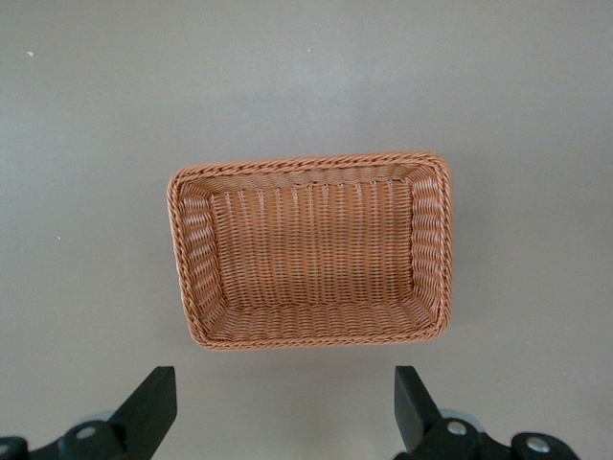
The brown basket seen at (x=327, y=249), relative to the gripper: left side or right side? right
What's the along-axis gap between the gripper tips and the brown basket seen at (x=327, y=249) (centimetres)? 35.2
